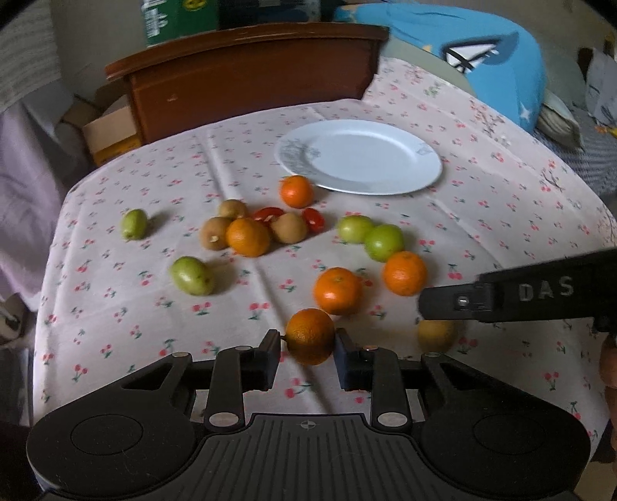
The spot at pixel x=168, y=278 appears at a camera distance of two hundred seventeen millimetres.
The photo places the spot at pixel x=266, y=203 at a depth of two hundred seventy-eight millimetres.
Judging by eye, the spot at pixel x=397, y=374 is eighty-two millimetres from the camera.
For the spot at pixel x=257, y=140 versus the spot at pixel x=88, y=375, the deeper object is the spot at pixel x=257, y=140.
